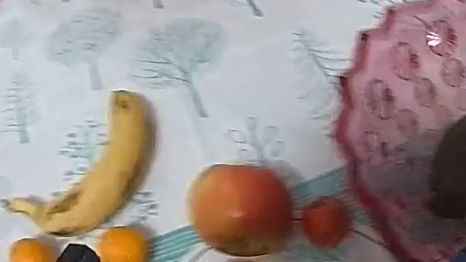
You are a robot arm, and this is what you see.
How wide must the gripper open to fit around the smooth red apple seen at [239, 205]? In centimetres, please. 6
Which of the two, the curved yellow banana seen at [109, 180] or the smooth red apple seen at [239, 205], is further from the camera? curved yellow banana
